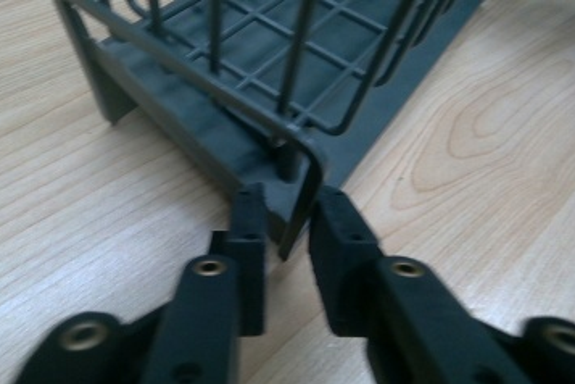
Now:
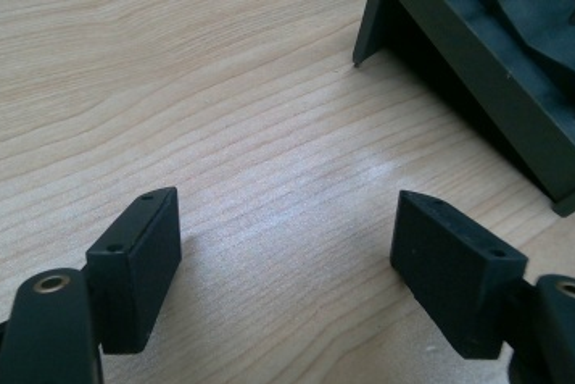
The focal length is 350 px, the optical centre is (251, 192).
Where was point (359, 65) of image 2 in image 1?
[116, 123]
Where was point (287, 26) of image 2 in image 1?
[46, 84]
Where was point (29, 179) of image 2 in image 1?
out of view
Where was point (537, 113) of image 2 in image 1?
[236, 175]
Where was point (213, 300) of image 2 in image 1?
out of view
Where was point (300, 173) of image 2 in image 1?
[32, 256]
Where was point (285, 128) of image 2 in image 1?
[24, 205]
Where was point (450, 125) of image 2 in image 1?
[199, 177]
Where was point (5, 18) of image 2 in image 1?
out of view
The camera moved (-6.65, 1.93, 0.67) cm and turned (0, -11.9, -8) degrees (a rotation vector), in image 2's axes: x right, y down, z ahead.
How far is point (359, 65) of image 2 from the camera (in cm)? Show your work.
Same point in image 1: (116, 123)
Lens distortion: small
Corrected for the turn = (116, 123) rotated by (0, 11.9, 8) degrees = (204, 114)
Disparity in x = 204 - 359 = -155 px
Pixels from centre = 204 - 251 = -47 px
Depth = (focal length * move right - pixels from centre * move ahead) / disparity = (350 * (-6.65) - (-47) * 0.67) / (-155) = (-2327.5 - (-31.49)) / (-155) = -2296.01 / (-155) = 14.8 cm
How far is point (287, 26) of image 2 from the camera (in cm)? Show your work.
Same point in image 1: (46, 84)
Lens distortion: small
Corrected for the turn = (46, 84) rotated by (0, 11.9, 8) degrees = (149, 73)
Disparity in x = 149 - 287 = -138 px
Pixels from centre = 149 - 251 = -102 px
Depth = (focal length * move right - pixels from centre * move ahead) / disparity = (350 * (-6.65) - (-102) * 0.67) / (-138) = (-2327.5 - (-68.34)) / (-138) = -2259.16 / (-138) = 16.4 cm
